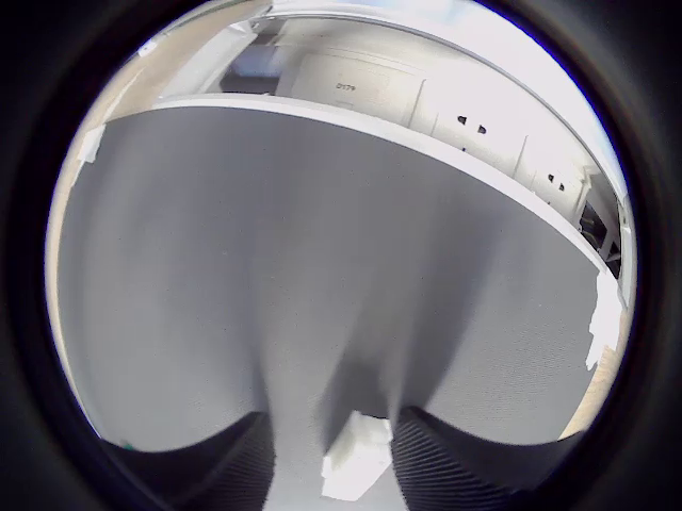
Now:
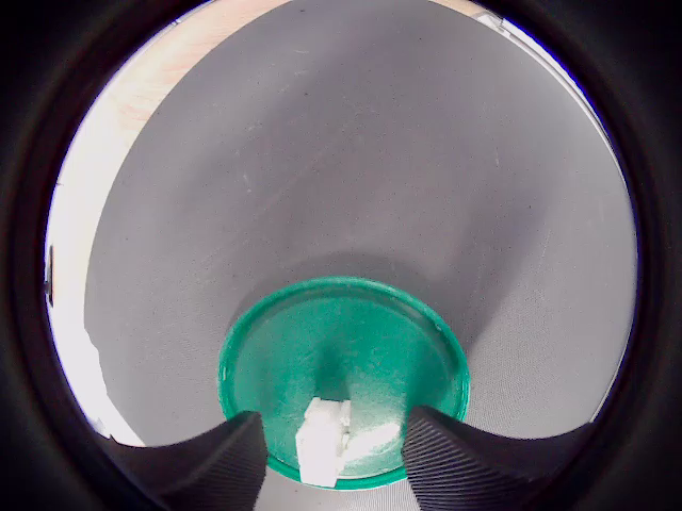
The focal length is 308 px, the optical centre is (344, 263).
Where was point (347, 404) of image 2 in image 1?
moved
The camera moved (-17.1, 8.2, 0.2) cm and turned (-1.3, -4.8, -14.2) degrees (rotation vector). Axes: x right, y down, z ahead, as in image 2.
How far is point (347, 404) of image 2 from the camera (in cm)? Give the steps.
Same point in image 1: it moved, so can't triangulate
Depth by eye: about 8.6 cm
